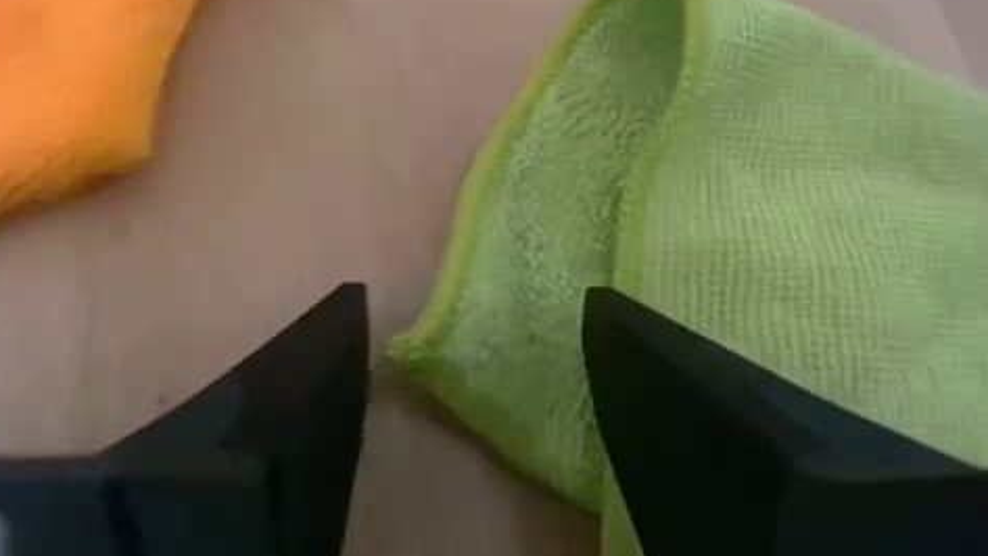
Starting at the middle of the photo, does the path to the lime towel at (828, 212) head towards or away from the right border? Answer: towards
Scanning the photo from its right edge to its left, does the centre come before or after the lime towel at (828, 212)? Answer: after
